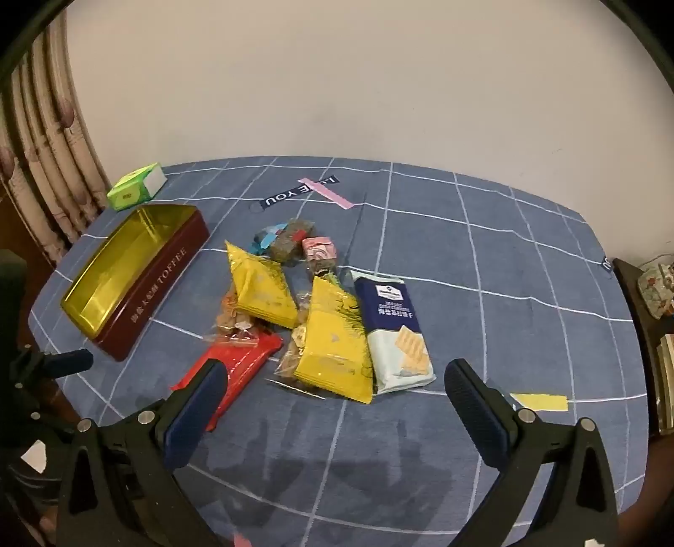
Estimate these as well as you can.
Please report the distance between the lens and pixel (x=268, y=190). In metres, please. 0.422 m
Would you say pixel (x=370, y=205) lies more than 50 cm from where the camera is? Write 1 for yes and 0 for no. 0
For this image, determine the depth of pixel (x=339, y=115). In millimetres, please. 425 mm
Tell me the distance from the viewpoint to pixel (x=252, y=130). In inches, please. 19.0 in
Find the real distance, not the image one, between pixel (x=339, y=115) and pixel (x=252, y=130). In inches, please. 7.9 in
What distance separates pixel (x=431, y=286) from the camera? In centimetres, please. 27.5 cm
